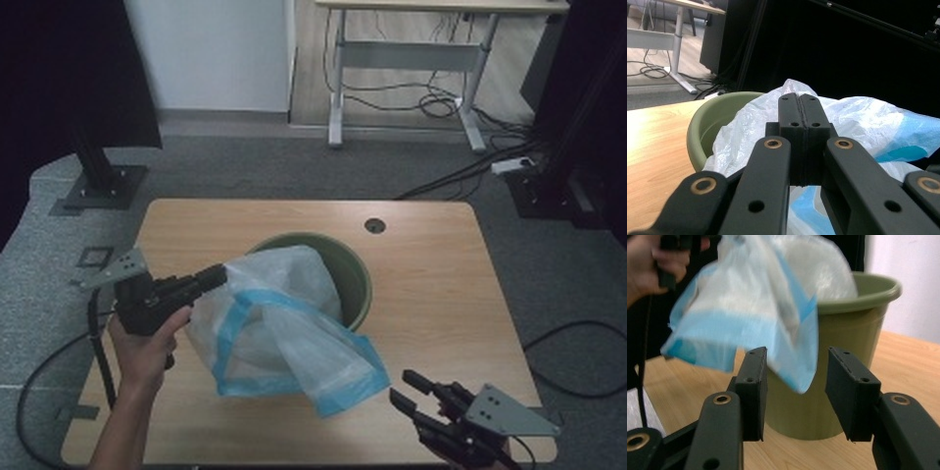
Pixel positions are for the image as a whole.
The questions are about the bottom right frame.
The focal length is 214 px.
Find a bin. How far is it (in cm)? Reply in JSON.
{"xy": [861, 323], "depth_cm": 21.2}
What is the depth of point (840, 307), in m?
0.191
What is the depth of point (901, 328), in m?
1.794
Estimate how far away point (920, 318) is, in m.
1.670
